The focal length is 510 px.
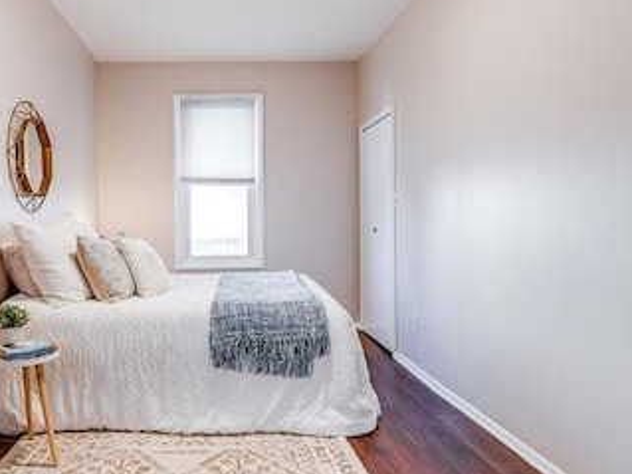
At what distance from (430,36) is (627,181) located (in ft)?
6.16

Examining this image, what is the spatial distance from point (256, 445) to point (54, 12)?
3141 mm

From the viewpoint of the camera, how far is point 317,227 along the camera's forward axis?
5.03m

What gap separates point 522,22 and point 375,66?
219cm

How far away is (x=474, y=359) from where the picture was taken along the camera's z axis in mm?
2870

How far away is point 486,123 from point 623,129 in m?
0.88

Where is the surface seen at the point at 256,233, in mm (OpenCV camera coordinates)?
(-615, -41, 4923)

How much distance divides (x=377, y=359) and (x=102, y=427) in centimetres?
219

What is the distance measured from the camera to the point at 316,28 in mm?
4106

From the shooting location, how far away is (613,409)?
195 cm

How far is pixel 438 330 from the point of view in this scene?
330 cm

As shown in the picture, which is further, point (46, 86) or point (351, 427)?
point (46, 86)

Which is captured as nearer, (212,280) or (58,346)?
(58,346)

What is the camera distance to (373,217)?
4648mm

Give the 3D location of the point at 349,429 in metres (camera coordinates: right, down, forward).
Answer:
(0.13, 0.92, 2.53)

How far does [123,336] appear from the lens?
2.38 meters

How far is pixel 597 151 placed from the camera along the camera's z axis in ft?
6.64

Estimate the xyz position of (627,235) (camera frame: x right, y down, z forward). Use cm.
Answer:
(100, -1, 189)

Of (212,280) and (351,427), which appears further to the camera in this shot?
(212,280)

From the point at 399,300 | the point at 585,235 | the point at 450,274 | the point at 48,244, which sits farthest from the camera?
the point at 399,300

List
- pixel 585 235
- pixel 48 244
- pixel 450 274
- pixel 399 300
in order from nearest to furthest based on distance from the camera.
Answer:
pixel 585 235, pixel 48 244, pixel 450 274, pixel 399 300

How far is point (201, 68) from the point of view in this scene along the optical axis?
4.75m

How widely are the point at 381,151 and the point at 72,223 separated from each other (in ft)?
8.23
